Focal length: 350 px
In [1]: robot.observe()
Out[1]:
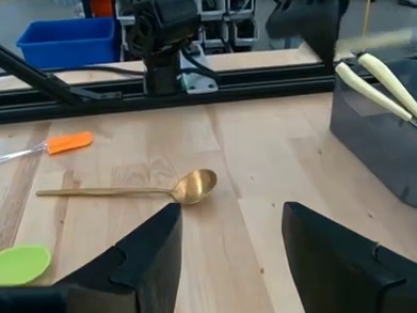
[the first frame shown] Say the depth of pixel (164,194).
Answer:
0.392 m.
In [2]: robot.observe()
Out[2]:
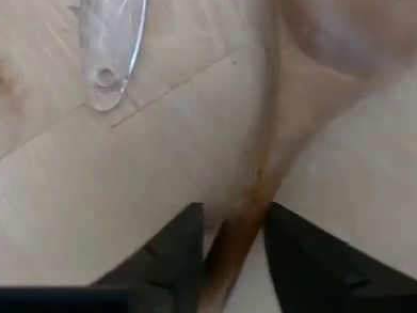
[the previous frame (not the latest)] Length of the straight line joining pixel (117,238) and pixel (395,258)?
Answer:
0.309 m.
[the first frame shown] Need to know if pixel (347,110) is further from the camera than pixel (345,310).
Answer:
Yes.
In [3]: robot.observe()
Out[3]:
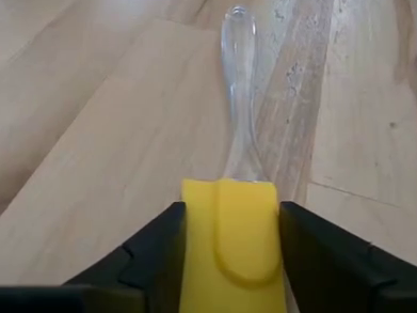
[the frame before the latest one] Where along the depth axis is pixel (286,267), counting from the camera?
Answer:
0.084 m.
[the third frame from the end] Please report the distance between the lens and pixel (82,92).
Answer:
0.516 m.
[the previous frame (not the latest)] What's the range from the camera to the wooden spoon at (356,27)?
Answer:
0.086 m.
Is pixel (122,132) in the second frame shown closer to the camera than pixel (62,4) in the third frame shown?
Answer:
Yes.
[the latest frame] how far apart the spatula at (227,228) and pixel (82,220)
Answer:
0.046 m.
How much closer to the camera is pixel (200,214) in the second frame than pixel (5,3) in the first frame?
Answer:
3.376 m.
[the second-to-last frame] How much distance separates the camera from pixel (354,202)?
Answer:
0.097 m.
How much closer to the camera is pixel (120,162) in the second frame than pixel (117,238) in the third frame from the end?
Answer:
0.245 m.
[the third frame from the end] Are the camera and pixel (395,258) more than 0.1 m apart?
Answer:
No.
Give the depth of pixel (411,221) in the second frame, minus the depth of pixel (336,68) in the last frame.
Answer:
-0.065 m.
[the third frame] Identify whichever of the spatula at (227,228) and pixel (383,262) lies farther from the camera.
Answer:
The spatula at (227,228).
